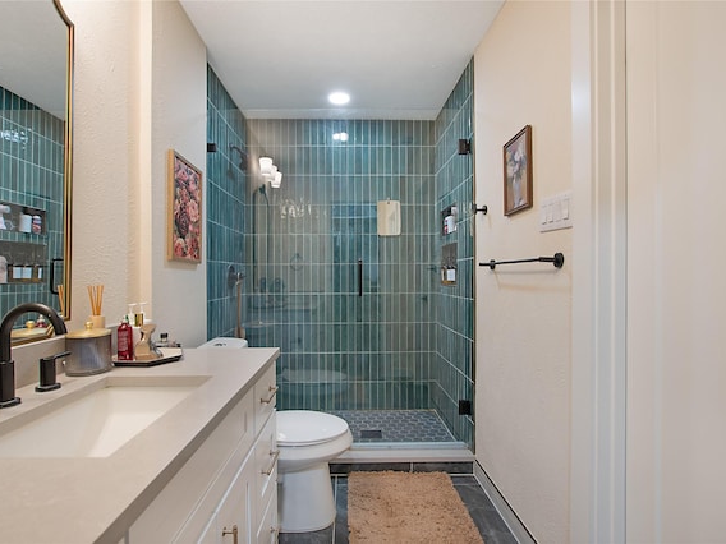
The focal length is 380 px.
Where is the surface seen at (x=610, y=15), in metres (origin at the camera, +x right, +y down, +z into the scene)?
(0.69, -0.72, 1.08)

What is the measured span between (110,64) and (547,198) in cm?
163

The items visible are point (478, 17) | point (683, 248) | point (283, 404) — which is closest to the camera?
point (683, 248)

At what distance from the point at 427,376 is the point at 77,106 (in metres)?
2.71

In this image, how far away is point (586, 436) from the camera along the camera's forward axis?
1.14 meters

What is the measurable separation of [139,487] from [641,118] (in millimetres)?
1342

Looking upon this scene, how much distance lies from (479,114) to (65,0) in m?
1.84

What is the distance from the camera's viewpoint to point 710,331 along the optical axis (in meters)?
0.84

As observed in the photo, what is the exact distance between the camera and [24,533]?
40cm

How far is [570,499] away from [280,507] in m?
1.17

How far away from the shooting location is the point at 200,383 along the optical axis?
1.06m

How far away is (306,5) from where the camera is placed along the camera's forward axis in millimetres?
1723

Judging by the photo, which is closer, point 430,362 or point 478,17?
point 478,17

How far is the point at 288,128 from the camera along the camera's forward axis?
2965mm

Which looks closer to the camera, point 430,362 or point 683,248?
point 683,248

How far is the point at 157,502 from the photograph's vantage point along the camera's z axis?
555 millimetres

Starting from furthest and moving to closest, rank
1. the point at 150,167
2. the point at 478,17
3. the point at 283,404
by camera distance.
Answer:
1. the point at 283,404
2. the point at 478,17
3. the point at 150,167

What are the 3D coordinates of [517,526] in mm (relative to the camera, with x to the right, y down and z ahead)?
(647, 1075, 1616)

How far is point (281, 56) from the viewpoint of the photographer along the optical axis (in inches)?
84.2

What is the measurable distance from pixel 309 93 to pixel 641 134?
6.93ft

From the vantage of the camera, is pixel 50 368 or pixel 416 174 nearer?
pixel 50 368

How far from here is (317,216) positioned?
9.83 feet

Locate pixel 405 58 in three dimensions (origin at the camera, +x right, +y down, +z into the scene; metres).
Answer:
(0.24, -1.24, 2.19)
